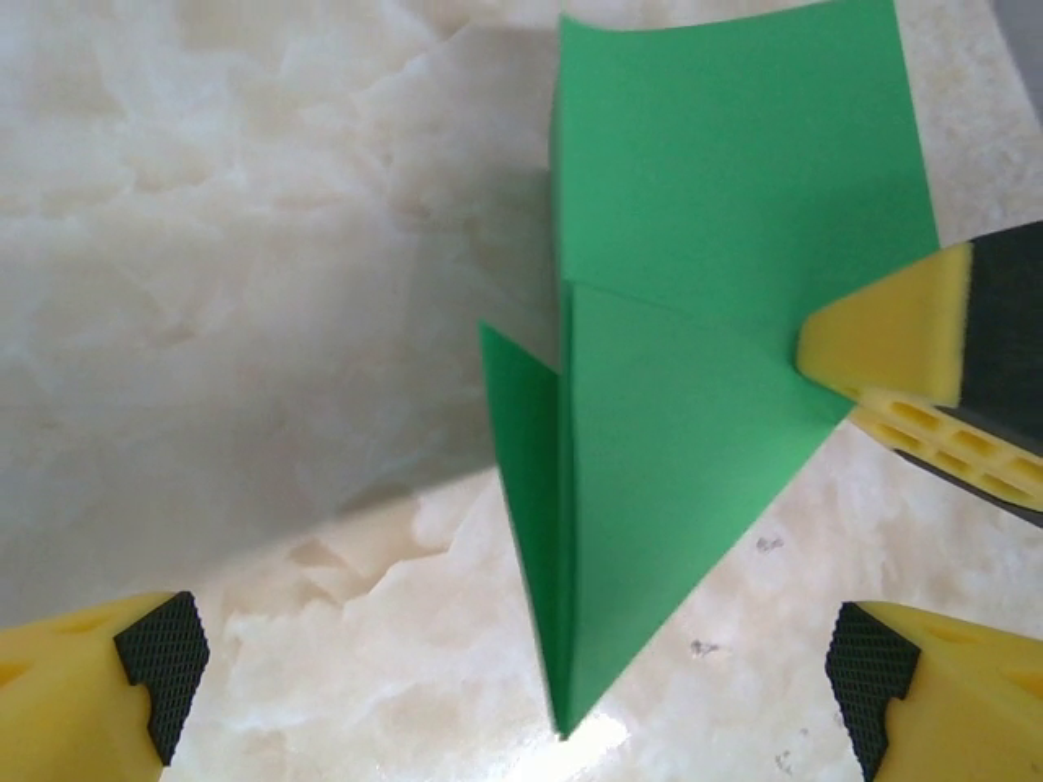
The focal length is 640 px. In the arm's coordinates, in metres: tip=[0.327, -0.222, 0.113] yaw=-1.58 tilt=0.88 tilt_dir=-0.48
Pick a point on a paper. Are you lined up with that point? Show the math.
Paper: at (740, 180)
Spot straight below the gripper: (342, 611)
Offset right in the image ≈ 0.075 m
Offset up in the image ≈ 0.112 m
Image right, in the arm's axes = (cos(yaw), sin(yaw)) = (cos(-1.58), sin(-1.58)) = (-0.009, -1.000)
Image up, in the arm's axes = (-sin(yaw), cos(yaw)) = (1.000, -0.009)
Move = offset right * image right + offset up * image up = 0.075 * (-0.009, -1.000) + 0.112 * (1.000, -0.009) = (0.111, -0.076) m
New position = tip + move = (0.327, -0.222) + (0.111, -0.076) = (0.438, -0.298) m
Distance to move = sqrt(0.111^2 + (-0.076)^2) = 0.135 m
Lined up (within 0.02 m)? 0.135 >= 0.02, so no
